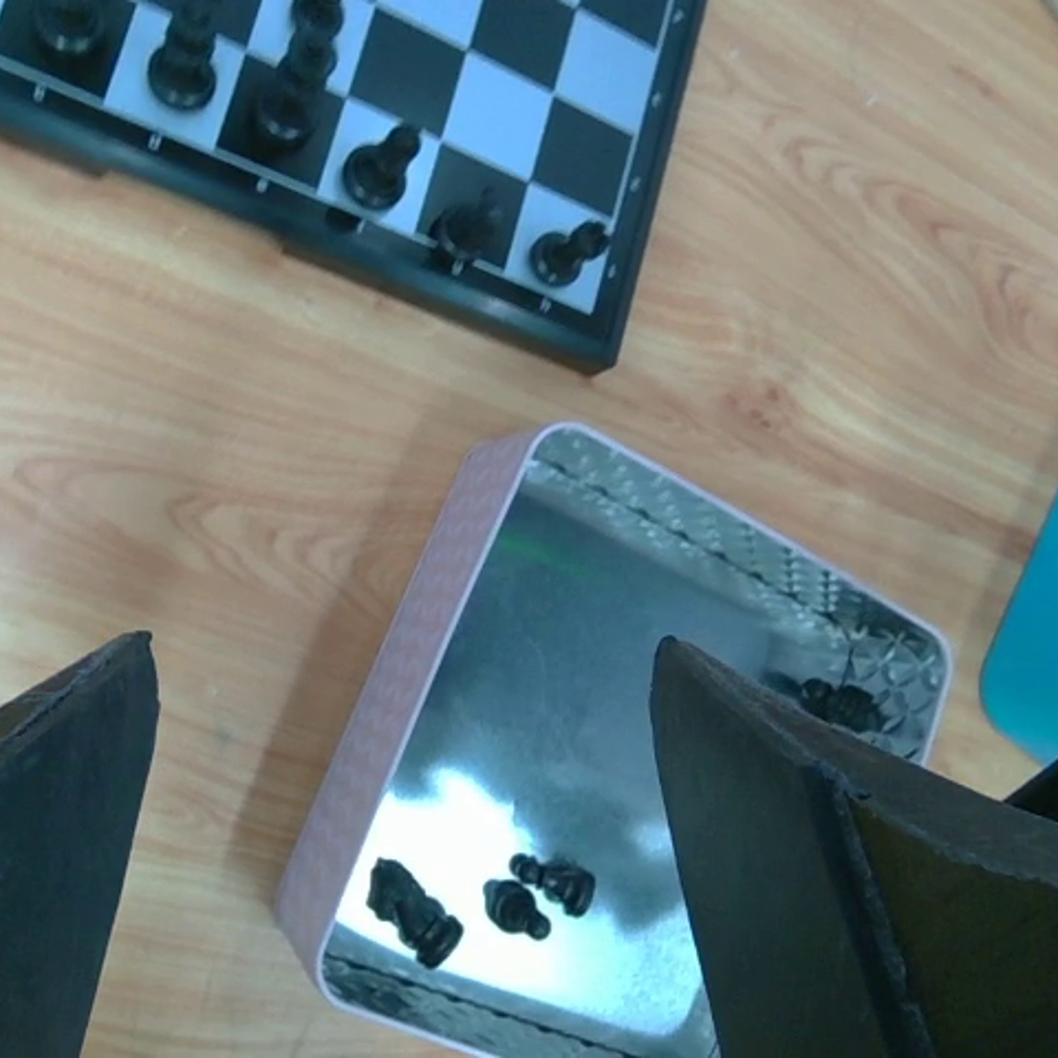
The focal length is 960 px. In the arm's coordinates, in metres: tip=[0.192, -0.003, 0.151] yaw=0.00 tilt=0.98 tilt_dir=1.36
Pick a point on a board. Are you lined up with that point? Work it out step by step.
Board: pixel (534, 87)
Where the gripper would land, going straight down: (252, 619)
Offset right in the picture ≈ 0.083 m
Offset up in the picture ≈ 0.172 m
Picture right, in the arm's axes = (cos(yaw), sin(yaw)) = (cos(0.00), sin(0.00)) = (1.000, 0.000)
Picture up, in the arm's axes = (-sin(yaw), cos(yaw)) = (0.000, 1.000)
Move = offset right × picture right + offset up × picture up = 0.083 × (1.000, 0.000) + 0.172 × (0.000, 1.000) = (0.083, 0.172) m
Goal = tip + move = (0.192, -0.003) + (0.083, 0.172) = (0.275, 0.169) m
Length of the move = √(0.083² + 0.172²) = 0.191 m
Lined up (within 0.02 m)? 0.191 ≥ 0.02, so no
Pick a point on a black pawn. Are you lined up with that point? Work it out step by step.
Black pawn: pixel (378, 164)
Where the gripper would land, going straight down: (252, 619)
Offset right in the picture ≈ 0.028 m
Offset up in the picture ≈ 0.133 m
Picture right, in the arm's axes = (cos(yaw), sin(yaw)) = (cos(0.00), sin(0.00)) = (1.000, 0.000)
Picture up, in the arm's axes = (-sin(yaw), cos(yaw)) = (0.000, 1.000)
Move = offset right × picture right + offset up × picture up = 0.028 × (1.000, 0.000) + 0.133 × (0.000, 1.000) = (0.028, 0.133) m
Goal = tip + move = (0.192, -0.003) + (0.028, 0.133) = (0.220, 0.130) m
Length of the move = √(0.028² + 0.133²) = 0.136 m
Lined up (within 0.02 m)? 0.136 ≥ 0.02, so no
